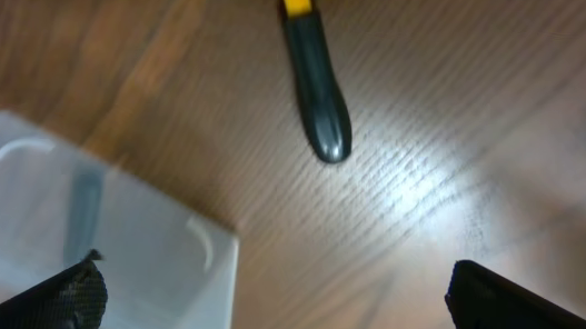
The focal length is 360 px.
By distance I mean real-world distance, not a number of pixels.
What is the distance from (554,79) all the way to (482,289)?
0.498ft

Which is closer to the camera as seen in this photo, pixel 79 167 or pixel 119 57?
pixel 119 57

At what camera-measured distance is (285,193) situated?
0.708ft

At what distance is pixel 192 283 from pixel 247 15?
13.7cm

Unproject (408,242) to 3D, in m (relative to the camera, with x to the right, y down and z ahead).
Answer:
(0.072, 0.049, 0.230)

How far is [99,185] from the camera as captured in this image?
0.691ft

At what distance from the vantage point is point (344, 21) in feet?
0.57

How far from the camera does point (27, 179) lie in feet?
0.70

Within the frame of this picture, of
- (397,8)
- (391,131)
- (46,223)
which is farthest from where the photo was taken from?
(46,223)

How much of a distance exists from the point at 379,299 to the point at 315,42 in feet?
0.58

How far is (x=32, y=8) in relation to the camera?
0.17m

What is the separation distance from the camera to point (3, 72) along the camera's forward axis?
0.19m

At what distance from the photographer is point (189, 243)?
211 millimetres

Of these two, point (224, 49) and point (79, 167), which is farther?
point (79, 167)

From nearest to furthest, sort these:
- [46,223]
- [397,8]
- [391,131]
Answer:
[397,8], [391,131], [46,223]

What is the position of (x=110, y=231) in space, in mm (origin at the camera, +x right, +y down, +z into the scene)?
(-110, 41, 211)

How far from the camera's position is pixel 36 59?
18.3 cm

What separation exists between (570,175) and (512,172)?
0.105ft

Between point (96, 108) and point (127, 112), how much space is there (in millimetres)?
18

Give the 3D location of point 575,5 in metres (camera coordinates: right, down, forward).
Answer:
(0.129, -0.073, 0.169)

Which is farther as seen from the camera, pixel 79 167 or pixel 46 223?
pixel 46 223

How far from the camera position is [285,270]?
242 millimetres

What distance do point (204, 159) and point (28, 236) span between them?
0.14m
